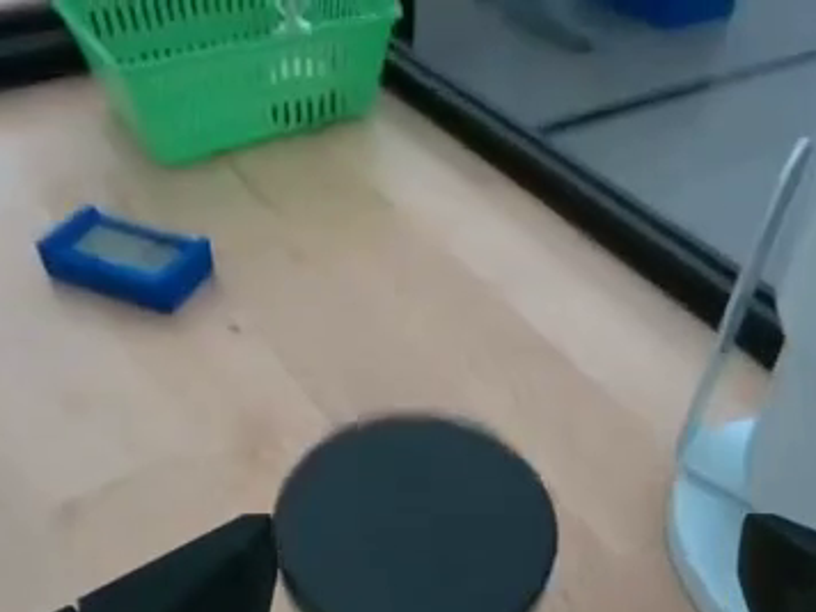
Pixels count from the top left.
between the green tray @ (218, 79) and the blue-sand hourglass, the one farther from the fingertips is the green tray.
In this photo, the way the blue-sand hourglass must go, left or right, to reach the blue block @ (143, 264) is left.
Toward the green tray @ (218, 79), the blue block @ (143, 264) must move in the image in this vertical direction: up.
